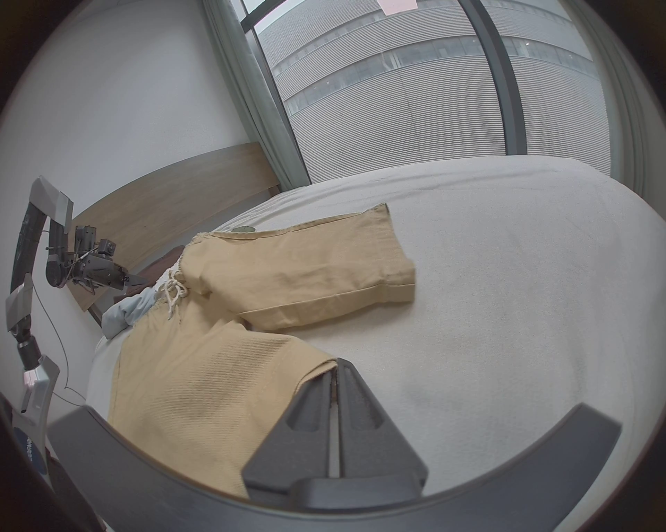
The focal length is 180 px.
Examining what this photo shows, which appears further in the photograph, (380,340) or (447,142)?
(447,142)

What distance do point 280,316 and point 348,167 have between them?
4.079ft

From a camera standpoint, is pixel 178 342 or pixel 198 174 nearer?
pixel 178 342

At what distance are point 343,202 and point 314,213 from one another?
0.263ft

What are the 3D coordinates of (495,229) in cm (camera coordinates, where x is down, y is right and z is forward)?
(-4.1, 18.5, 15.8)

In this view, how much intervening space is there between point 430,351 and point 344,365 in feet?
0.171

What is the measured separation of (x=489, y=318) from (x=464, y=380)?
0.047 m

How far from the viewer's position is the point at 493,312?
0.092 meters

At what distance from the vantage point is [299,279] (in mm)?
146

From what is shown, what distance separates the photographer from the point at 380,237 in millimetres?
227

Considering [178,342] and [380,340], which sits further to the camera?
[178,342]

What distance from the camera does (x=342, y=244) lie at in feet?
0.779

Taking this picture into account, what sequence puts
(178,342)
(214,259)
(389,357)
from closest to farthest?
(389,357)
(178,342)
(214,259)

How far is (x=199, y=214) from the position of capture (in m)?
0.871

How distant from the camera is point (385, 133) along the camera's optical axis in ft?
2.990

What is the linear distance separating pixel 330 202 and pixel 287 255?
28.0cm

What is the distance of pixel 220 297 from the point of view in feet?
0.515

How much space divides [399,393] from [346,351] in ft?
0.143

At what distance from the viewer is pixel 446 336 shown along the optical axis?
94mm

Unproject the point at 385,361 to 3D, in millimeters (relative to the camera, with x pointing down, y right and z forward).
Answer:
(57, 31, 97)

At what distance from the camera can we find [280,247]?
317 mm

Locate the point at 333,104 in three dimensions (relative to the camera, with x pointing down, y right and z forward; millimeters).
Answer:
(-1057, 10, 922)

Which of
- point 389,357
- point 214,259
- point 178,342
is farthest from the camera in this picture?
point 214,259
